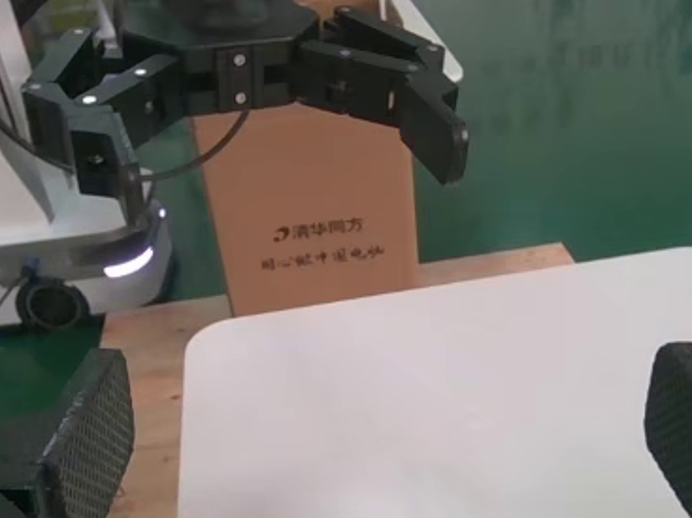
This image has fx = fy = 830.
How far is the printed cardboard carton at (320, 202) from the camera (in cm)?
144.8
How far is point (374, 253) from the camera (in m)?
1.512
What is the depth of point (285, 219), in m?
1.452
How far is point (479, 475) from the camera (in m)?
0.609
